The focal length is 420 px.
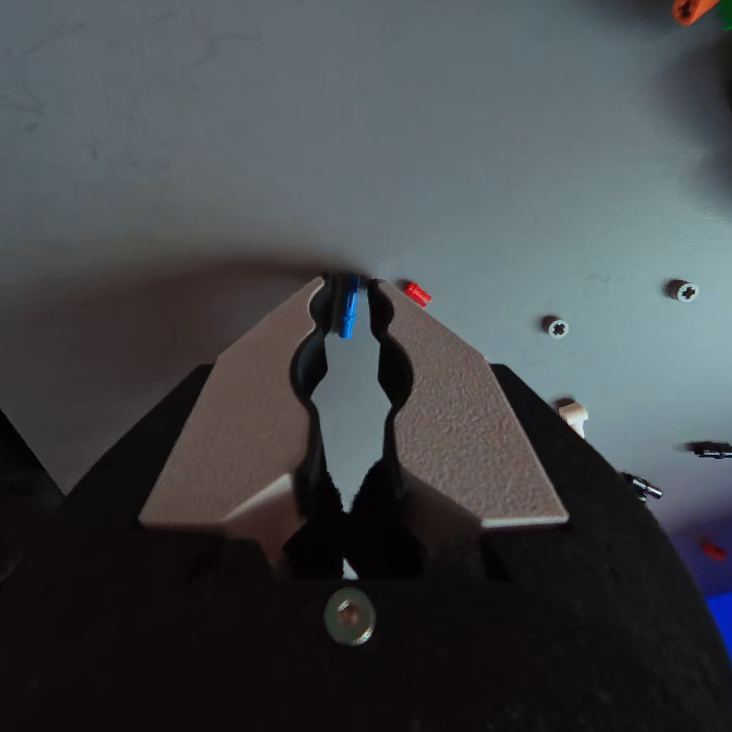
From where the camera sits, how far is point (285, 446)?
0.077 meters

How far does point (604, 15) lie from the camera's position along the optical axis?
121 millimetres

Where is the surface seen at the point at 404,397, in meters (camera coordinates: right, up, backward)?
(0.008, -0.006, -0.089)

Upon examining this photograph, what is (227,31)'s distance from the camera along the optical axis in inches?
4.72

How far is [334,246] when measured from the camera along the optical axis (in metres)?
0.148

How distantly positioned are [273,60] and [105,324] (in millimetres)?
112

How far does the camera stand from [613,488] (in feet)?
0.235

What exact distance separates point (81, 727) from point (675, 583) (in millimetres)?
72

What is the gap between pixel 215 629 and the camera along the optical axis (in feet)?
0.168

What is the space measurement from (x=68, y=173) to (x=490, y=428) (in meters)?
0.156

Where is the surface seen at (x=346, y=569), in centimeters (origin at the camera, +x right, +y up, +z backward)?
(-0.9, -9.2, -20.2)

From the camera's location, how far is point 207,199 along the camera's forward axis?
140 mm

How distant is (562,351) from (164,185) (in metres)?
0.159

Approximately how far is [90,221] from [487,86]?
142 millimetres

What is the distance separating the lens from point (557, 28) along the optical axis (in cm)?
12.2

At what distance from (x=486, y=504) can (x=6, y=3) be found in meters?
0.189

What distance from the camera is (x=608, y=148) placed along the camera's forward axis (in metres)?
0.136

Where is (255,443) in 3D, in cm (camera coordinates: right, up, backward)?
(-2.0, -1.4, -7.7)
